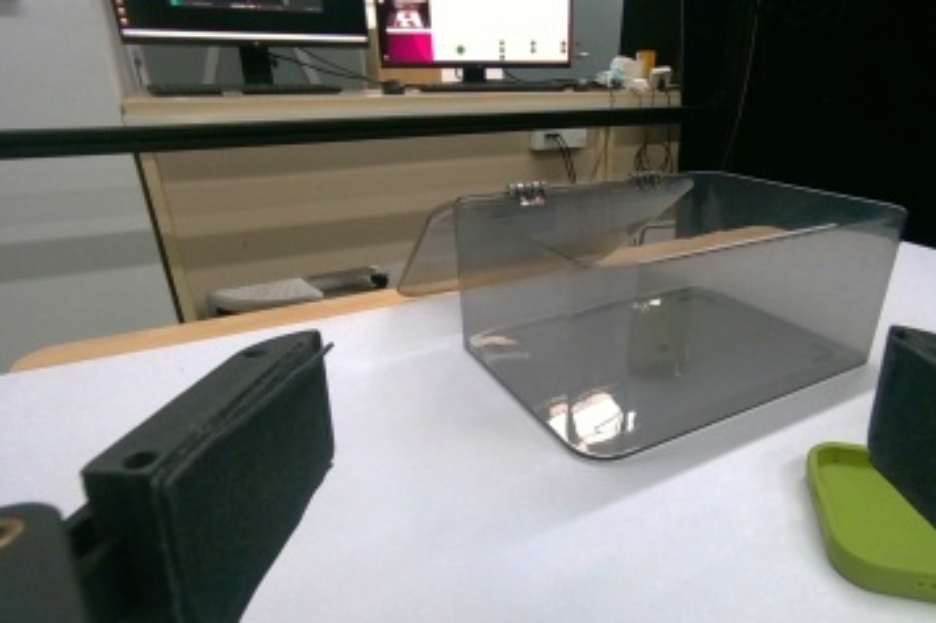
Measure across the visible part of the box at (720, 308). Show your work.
True size ≈ 25.1 cm
Edge pixels: (465, 330), (881, 295)
Size in pixels = √((881 - 465)² + (330 - 295)²) = 417 px
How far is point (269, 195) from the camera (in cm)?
130.6
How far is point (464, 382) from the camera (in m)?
0.339
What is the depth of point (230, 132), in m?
0.959
